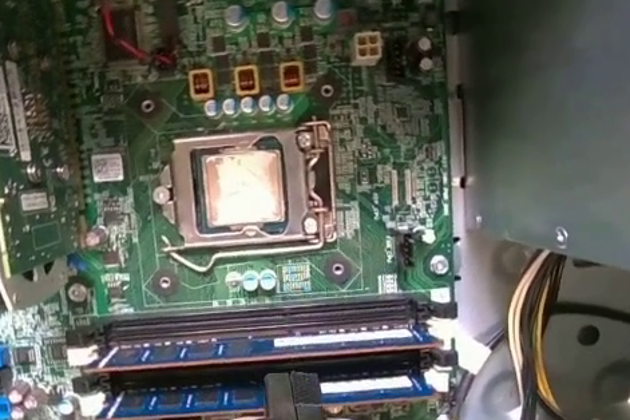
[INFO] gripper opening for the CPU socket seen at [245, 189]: 47 millimetres
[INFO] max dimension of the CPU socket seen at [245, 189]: 74 millimetres
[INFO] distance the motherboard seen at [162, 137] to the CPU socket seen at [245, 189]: 41 millimetres
